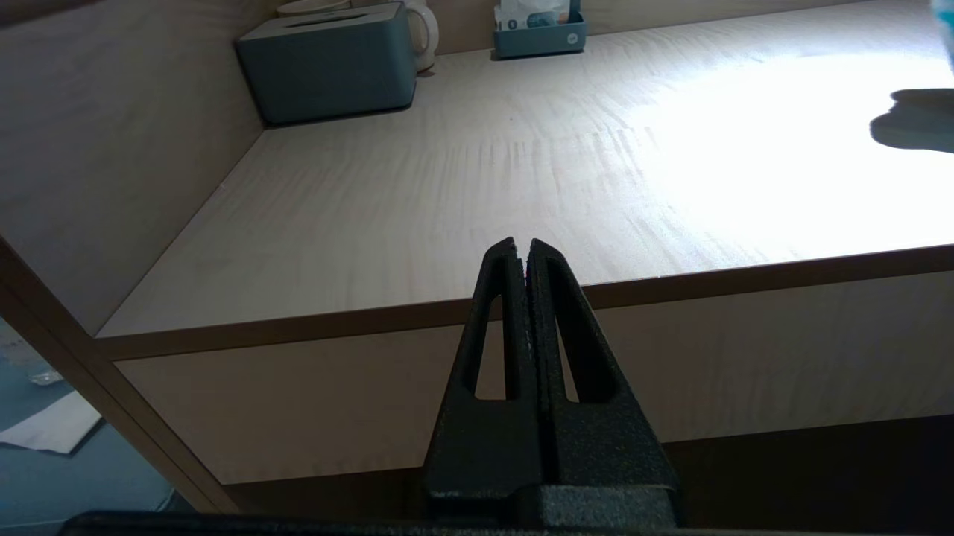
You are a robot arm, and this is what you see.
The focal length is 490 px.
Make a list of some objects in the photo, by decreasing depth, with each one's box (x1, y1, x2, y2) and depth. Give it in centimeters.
1. teal storage box: [494, 0, 587, 59]; 61.3 cm
2. white mug: [399, 0, 440, 72]; 57.8 cm
3. white paper sheet: [0, 392, 101, 454]; 54.2 cm
4. teal storage box: [236, 2, 416, 124]; 49.3 cm

